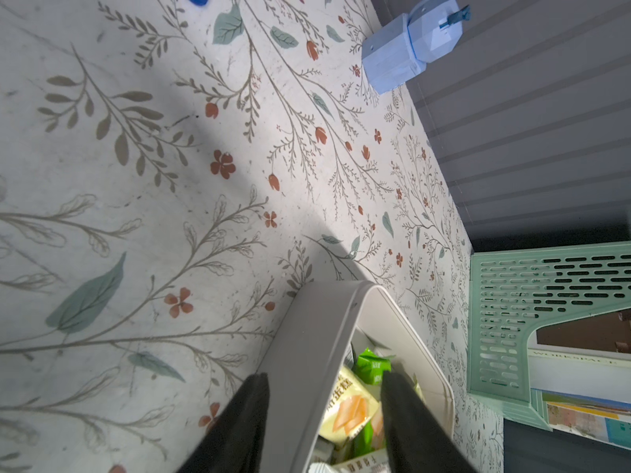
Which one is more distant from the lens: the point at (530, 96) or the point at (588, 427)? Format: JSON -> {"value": "point at (588, 427)"}
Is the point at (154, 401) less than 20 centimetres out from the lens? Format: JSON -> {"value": true}
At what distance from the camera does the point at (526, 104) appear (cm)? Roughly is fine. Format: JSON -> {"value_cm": 39}
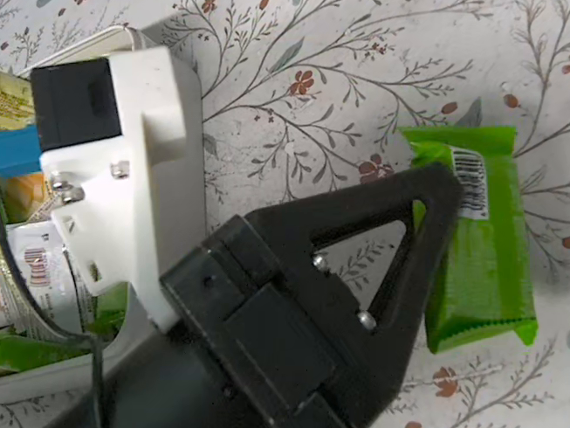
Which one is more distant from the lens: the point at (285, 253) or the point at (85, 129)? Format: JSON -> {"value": "point at (85, 129)"}
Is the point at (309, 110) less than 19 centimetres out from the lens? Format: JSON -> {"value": false}
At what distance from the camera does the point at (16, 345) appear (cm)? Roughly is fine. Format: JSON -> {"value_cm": 33}
